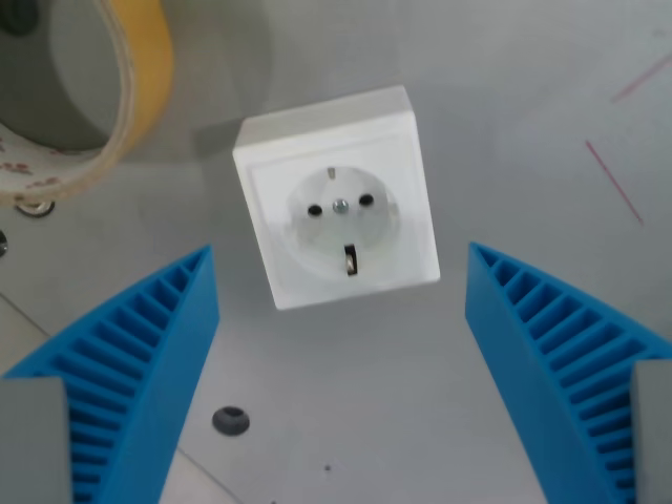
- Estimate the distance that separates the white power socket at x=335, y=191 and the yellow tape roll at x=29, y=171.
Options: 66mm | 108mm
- 108mm
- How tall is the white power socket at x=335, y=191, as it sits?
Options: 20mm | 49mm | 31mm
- 49mm
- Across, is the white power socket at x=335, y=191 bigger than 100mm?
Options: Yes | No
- No
